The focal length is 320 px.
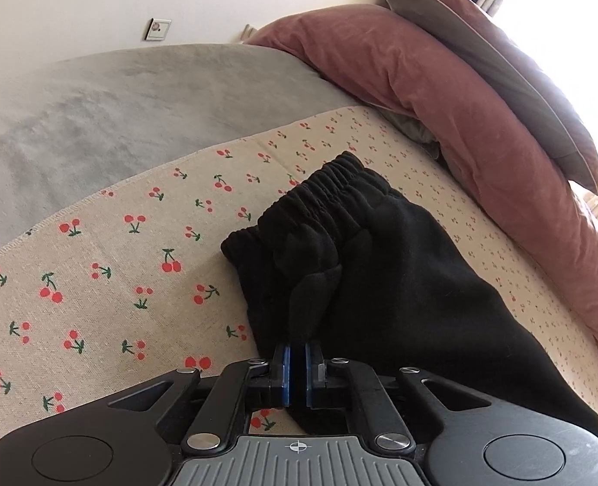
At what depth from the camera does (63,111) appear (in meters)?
0.197

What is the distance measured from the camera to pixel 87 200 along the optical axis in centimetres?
17.0

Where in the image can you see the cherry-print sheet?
(83, 280)

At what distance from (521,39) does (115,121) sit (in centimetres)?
238.8

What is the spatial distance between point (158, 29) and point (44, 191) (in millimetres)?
1031

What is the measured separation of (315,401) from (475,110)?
54.3 centimetres

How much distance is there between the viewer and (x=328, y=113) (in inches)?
17.01

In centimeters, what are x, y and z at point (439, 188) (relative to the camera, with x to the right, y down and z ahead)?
(21.9, -8.7, 46.5)

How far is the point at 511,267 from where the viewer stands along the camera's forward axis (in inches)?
17.20

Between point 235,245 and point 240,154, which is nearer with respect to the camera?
point 235,245

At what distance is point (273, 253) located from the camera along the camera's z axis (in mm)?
170

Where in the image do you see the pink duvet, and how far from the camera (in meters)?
(450, 111), 0.468 meters

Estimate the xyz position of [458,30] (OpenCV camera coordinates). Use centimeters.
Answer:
(31.0, -42.9, 47.4)

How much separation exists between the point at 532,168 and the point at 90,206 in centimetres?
61.3

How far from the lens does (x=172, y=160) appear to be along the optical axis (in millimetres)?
232

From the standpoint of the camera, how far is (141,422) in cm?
5.9

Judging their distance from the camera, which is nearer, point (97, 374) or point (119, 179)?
point (97, 374)

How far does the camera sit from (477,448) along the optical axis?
49 mm

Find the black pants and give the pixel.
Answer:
(407, 280)

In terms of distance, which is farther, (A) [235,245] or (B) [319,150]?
(B) [319,150]
